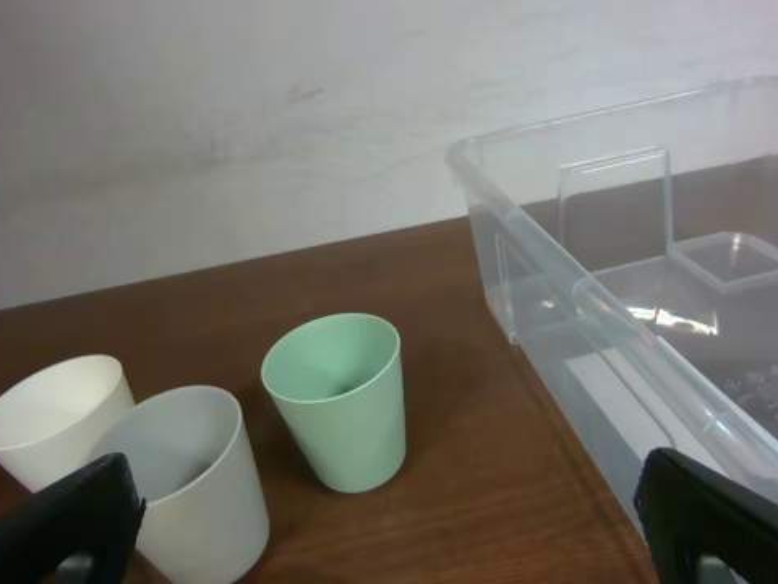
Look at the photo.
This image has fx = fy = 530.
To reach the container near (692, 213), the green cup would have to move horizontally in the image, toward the right.
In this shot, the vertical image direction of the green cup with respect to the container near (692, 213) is down.
